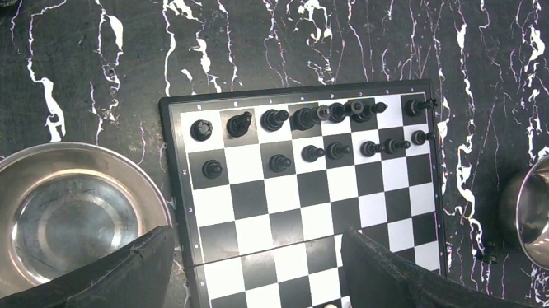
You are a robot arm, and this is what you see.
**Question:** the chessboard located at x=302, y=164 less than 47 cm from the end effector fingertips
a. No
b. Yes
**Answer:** b

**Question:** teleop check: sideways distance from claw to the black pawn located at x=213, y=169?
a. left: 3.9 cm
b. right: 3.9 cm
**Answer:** a

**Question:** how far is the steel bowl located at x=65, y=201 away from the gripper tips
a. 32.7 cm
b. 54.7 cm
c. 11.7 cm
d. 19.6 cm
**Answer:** d

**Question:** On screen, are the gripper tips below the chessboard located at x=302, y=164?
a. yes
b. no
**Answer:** a

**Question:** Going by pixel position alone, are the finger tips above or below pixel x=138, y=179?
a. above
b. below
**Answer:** b

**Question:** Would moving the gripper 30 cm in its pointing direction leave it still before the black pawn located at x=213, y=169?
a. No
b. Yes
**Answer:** a

